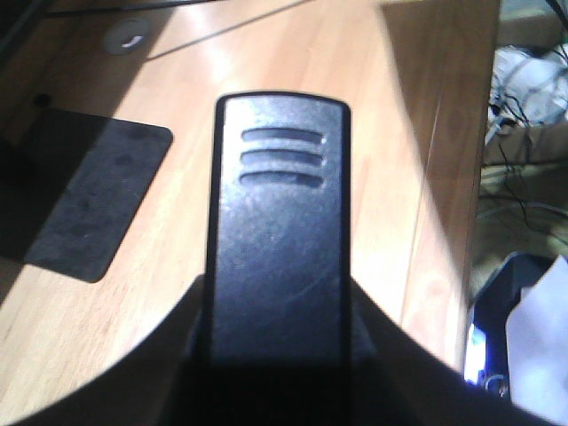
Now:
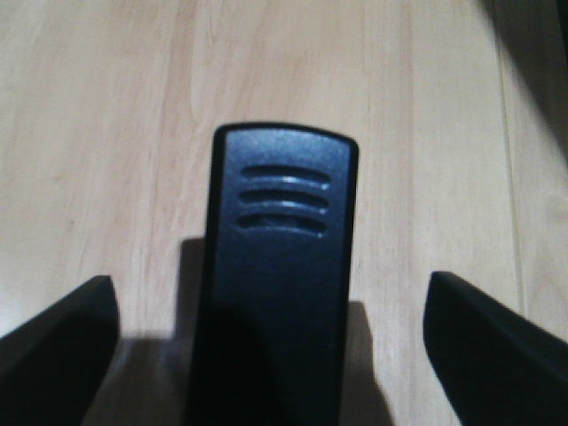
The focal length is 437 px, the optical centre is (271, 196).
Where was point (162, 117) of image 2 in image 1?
hidden
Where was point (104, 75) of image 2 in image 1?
hidden
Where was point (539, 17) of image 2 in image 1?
[456, 162]
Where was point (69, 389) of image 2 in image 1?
on the gripper
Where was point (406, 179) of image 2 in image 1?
hidden
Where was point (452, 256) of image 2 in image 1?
hidden
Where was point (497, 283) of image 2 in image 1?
hidden
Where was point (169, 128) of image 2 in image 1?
hidden
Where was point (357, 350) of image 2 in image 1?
hidden
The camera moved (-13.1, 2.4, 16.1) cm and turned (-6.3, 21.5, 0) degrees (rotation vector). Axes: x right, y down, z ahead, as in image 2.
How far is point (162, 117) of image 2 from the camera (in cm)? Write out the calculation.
Match in image 1: hidden, so can't triangulate
Depth by eye ≈ 19.1 cm
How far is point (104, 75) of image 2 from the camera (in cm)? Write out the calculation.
Match in image 1: hidden, so can't triangulate
Depth by eye ≈ 19.5 cm
